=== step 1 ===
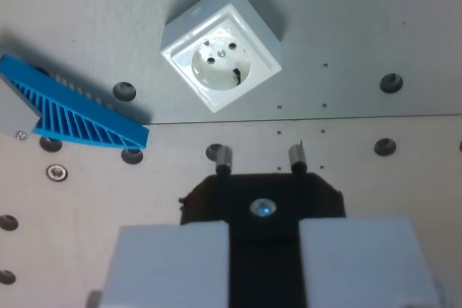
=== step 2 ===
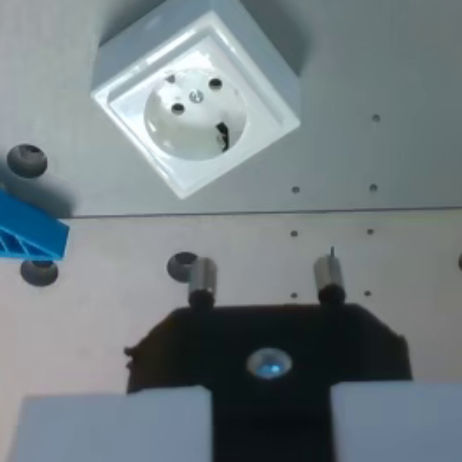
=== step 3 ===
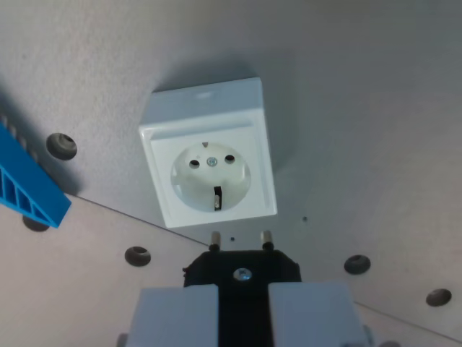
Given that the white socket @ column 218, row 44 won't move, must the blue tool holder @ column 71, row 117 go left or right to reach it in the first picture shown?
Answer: right
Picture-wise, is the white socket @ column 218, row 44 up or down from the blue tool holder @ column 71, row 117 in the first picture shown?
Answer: up
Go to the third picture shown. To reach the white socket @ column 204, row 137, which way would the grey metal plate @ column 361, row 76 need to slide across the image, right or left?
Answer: left
